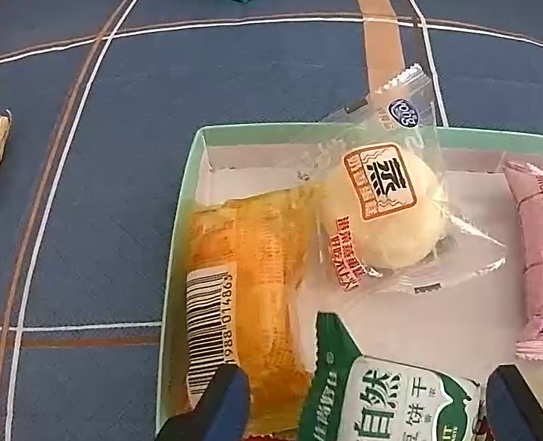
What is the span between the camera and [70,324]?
208mm

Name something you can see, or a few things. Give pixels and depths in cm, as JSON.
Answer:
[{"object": "wrapped bun", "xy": [382, 223], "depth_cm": 17.9}, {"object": "orange packet", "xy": [240, 281], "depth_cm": 16.0}, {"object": "blue checked cloth", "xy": [69, 207], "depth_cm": 24.5}, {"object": "green biscuit packet", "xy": [390, 430], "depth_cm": 12.4}, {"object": "tray", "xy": [177, 266], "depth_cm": 18.7}]

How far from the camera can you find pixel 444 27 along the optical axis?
1.032 feet

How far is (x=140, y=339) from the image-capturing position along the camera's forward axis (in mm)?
202

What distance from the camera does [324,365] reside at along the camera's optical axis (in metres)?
0.136

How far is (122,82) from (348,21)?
0.553ft

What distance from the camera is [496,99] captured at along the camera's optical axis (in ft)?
0.896

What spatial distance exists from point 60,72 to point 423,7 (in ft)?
0.947

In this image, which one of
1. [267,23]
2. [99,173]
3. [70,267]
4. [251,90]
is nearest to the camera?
[70,267]

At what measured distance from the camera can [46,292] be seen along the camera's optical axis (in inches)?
8.58

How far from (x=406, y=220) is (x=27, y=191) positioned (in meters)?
0.220

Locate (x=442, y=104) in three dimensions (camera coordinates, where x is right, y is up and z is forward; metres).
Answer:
(0.107, 0.077, 0.273)

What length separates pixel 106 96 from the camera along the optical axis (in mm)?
289

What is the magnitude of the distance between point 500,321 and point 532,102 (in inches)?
6.70

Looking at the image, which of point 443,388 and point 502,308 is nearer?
point 443,388

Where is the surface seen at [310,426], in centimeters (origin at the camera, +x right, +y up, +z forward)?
(1.0, -6.4, 13.2)

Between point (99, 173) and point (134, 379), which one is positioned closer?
point (134, 379)

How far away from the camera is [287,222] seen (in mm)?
182
